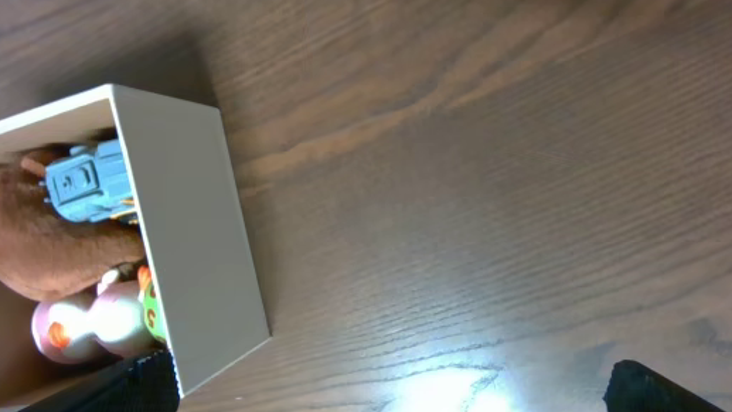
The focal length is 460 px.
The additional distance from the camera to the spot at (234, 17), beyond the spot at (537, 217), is two inches.
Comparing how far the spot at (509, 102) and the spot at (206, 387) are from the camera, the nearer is the spot at (509, 102).
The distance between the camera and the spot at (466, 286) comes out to twelve inches.
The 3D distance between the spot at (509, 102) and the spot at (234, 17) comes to eight inches.
